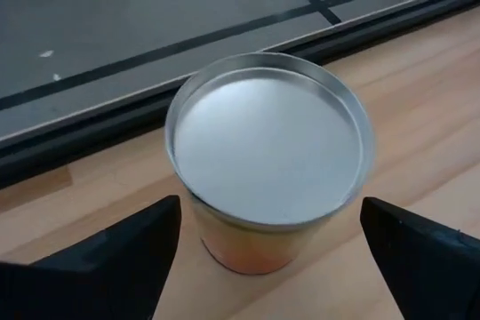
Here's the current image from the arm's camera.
> fingertips—the silver-topped corn can at <267, 156> distance? Report lengths in mm.
36 millimetres.
